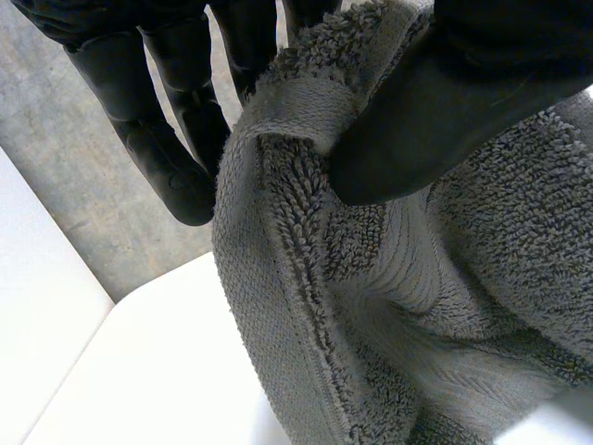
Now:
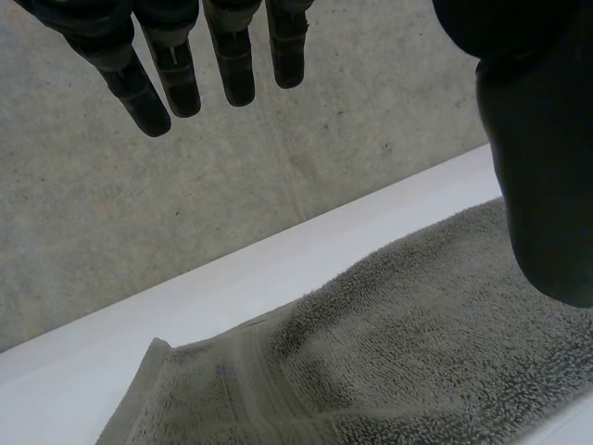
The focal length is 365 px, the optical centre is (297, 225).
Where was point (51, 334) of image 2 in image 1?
[173, 273]
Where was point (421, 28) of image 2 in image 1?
out of view
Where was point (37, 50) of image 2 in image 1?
out of view
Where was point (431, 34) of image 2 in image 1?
out of view
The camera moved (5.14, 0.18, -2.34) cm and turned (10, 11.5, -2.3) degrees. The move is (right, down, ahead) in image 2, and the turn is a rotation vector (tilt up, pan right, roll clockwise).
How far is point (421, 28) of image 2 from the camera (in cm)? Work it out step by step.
Match in image 1: out of view, so can't triangulate
Depth by eye ~ 72.4 cm
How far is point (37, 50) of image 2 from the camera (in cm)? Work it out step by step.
Match in image 1: out of view, so can't triangulate
Depth by eye ~ 52.1 cm
